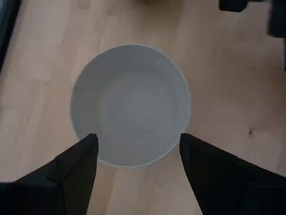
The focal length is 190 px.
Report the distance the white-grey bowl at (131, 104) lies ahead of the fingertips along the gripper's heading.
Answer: 20.8 cm
